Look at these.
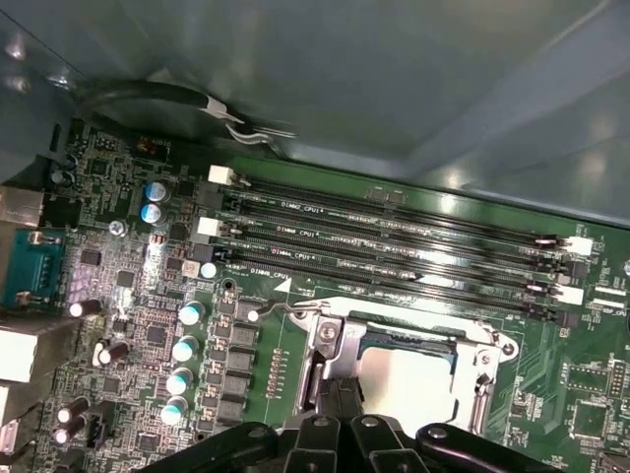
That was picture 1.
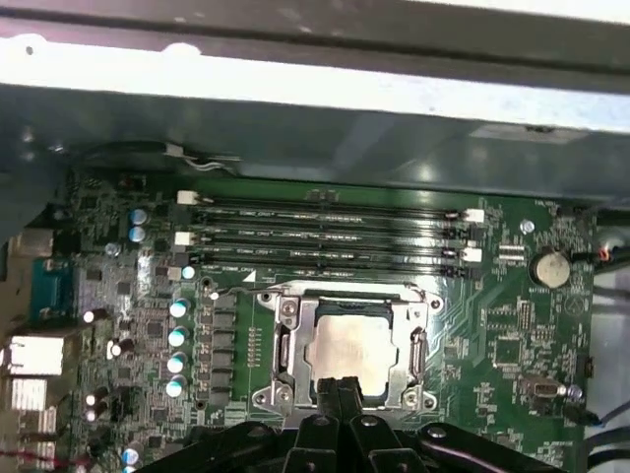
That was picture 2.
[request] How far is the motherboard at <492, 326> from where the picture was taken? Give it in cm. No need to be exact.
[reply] About 22 centimetres
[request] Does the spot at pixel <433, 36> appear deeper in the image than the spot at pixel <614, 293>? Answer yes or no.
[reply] No
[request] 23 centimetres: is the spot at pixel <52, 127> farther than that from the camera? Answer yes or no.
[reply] No
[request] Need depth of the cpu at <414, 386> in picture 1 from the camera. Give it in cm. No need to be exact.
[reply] About 16 centimetres
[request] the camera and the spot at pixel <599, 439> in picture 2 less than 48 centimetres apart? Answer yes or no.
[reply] Yes
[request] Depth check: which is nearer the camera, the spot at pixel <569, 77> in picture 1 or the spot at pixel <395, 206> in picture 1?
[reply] The spot at pixel <569, 77> in picture 1
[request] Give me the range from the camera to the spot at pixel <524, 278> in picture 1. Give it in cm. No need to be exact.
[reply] About 17 centimetres
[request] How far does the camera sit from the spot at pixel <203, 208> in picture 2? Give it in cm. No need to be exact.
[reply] About 21 centimetres
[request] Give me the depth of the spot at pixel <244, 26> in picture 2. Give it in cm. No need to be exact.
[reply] About 6 centimetres
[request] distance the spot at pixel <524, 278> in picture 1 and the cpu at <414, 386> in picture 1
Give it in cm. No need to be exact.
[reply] About 7 centimetres
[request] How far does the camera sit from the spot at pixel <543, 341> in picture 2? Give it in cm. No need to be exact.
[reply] About 23 centimetres
